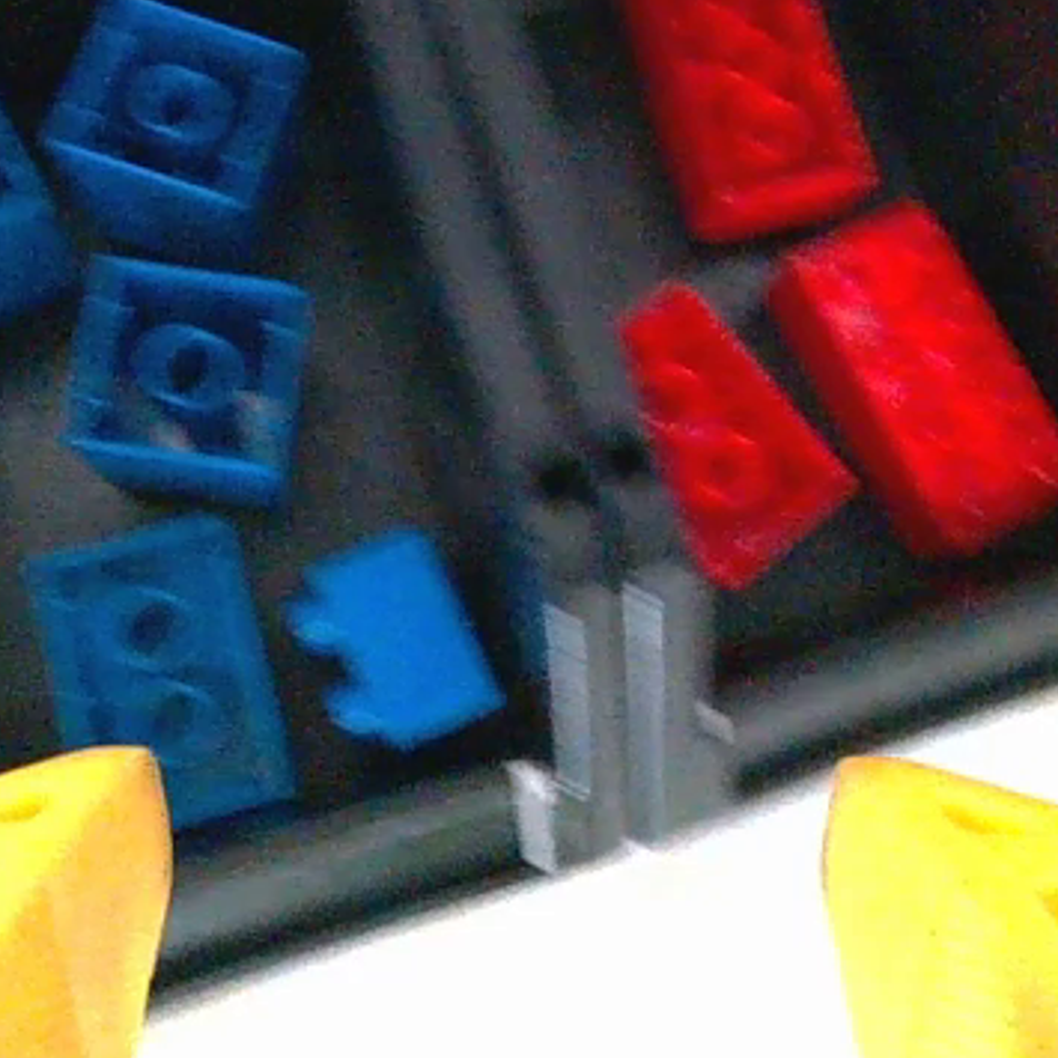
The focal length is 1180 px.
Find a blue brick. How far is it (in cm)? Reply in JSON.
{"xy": [144, 615], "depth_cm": 20.0}
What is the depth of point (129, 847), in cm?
8.6
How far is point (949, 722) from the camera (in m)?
0.20
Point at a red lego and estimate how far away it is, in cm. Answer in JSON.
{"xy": [901, 344], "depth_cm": 22.9}
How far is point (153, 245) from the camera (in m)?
0.23
